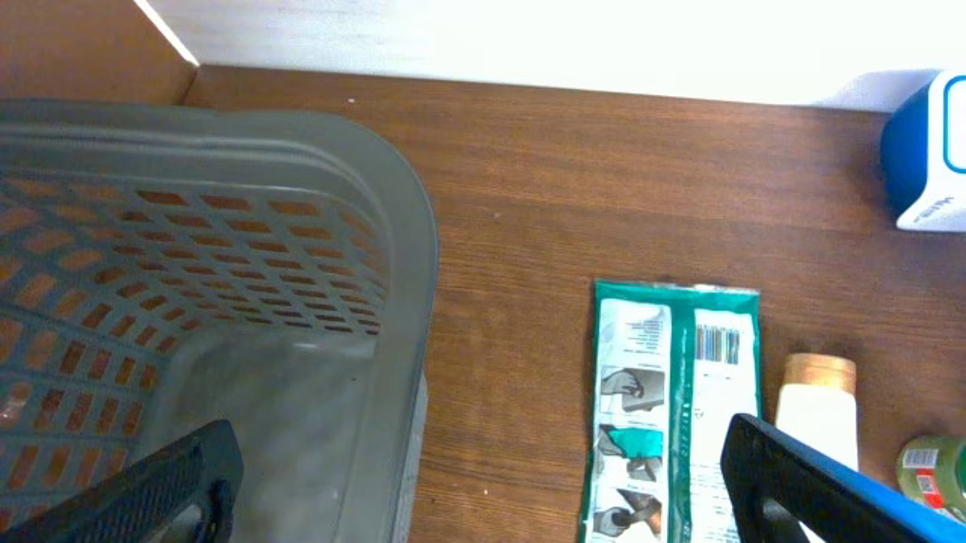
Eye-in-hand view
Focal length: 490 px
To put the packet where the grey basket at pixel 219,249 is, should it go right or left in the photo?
left
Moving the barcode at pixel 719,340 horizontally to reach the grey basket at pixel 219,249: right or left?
left
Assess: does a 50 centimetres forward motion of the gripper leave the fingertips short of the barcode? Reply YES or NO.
NO
